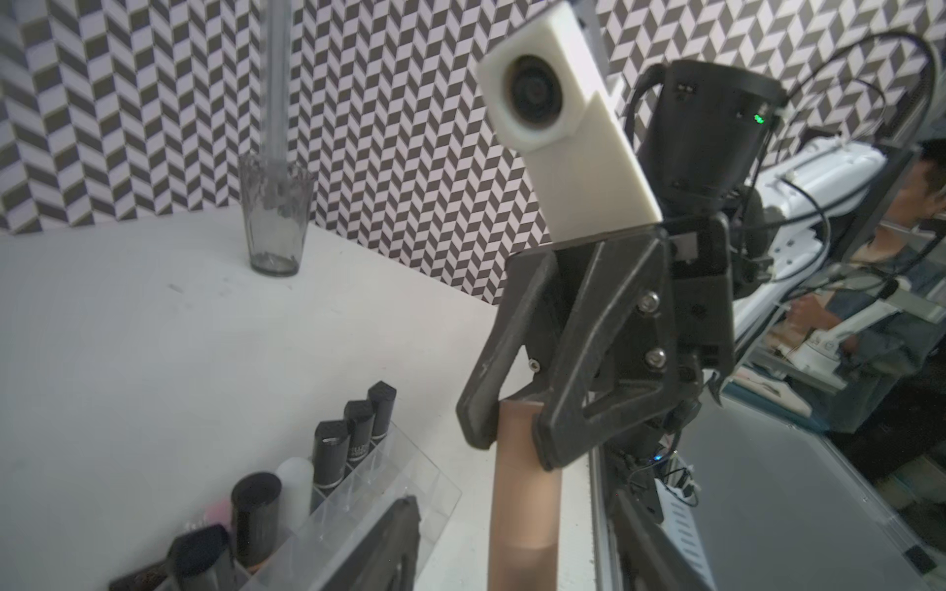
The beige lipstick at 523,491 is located 0.7 cm from the end effector's fingertips.
